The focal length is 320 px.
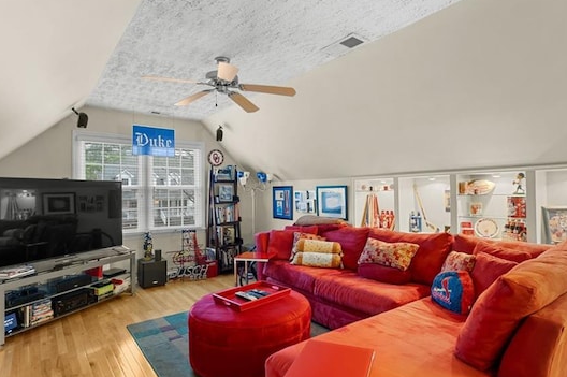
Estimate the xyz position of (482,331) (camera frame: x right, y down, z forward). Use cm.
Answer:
(97, 69, 151)

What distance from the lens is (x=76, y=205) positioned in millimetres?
4069

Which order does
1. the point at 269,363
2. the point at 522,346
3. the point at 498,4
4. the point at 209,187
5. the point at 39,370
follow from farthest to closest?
1. the point at 209,187
2. the point at 39,370
3. the point at 498,4
4. the point at 269,363
5. the point at 522,346

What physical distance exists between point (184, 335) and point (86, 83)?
261cm

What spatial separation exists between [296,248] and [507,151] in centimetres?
249

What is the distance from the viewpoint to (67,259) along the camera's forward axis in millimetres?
3900

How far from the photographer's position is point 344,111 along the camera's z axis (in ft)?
12.5

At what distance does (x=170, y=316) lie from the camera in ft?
12.3

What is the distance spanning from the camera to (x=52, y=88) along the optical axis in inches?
106

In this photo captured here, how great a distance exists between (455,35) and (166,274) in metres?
4.88

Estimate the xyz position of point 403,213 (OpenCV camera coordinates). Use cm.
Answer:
(162, 34, 431)

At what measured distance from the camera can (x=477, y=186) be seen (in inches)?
142

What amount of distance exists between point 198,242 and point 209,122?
2166 millimetres

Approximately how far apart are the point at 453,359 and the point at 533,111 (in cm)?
212

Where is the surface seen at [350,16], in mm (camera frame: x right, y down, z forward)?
(500, -1263, 2447)

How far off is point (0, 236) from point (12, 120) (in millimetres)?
1249

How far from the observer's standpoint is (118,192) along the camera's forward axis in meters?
4.62

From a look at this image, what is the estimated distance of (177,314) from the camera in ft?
12.5

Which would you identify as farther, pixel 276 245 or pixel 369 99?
pixel 276 245

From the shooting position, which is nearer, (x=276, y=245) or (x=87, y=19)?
(x=87, y=19)

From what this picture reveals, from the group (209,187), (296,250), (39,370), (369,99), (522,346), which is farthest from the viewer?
(209,187)

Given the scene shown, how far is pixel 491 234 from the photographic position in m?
3.50

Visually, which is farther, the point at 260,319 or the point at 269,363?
the point at 260,319
